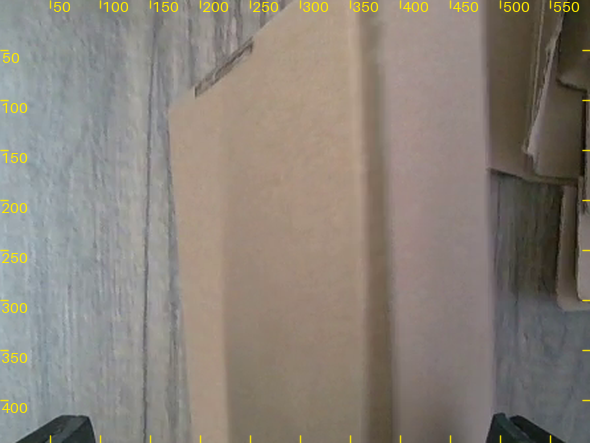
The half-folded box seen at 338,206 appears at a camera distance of 9.4 centimetres.
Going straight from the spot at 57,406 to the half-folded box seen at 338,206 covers 17.1 centimetres.
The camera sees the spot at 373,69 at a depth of 8.7 centimetres.
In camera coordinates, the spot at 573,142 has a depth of 24.4 centimetres.
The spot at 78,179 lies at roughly 20.5 centimetres from the camera.
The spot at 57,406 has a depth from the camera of 20.3 centimetres.
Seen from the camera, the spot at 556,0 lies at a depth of 20.4 centimetres.
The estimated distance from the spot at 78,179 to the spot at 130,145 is 2.5 centimetres.
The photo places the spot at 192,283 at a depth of 19.4 centimetres.
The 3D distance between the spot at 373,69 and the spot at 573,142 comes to 19.5 centimetres.
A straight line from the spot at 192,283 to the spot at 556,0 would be 17.5 centimetres long.
